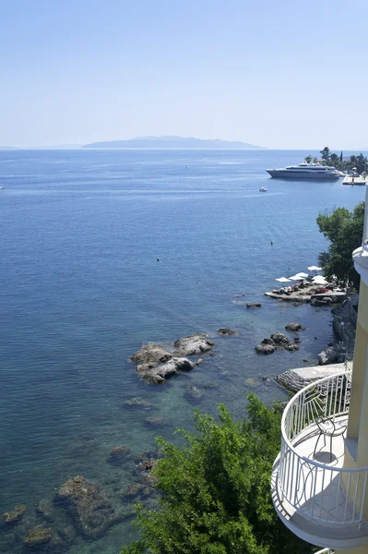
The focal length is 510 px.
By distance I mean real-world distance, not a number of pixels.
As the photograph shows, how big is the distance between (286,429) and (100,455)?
1868 cm

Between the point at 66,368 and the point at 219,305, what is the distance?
18.1 m

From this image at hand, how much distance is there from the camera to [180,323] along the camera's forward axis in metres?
43.9

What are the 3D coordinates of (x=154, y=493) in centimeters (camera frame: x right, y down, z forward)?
(-134, 982, 2339)

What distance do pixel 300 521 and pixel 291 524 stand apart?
14cm

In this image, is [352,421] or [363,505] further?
[352,421]

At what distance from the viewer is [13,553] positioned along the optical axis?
20234 millimetres

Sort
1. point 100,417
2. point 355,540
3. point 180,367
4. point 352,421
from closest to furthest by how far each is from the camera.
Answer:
point 355,540
point 352,421
point 100,417
point 180,367

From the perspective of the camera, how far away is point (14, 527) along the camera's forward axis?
21.5 meters

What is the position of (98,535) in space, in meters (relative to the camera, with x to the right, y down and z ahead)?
(-3.51, 10.54, 21.05)

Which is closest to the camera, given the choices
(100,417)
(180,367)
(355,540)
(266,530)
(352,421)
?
(355,540)

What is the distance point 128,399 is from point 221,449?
19.0 m

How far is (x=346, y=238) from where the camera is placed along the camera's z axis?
42.8 metres

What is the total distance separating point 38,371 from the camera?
34906mm

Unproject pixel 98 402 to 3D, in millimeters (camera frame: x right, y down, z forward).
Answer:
(-5220, 7606, 31344)

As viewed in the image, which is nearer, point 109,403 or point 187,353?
point 109,403

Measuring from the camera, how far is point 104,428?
28.6 m

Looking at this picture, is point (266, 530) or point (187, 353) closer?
point (266, 530)

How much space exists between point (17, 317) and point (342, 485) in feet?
132

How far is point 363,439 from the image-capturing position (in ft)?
24.6

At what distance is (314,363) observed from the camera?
3616 centimetres

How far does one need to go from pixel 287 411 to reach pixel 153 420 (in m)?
21.2

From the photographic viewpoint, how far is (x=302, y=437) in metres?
9.49
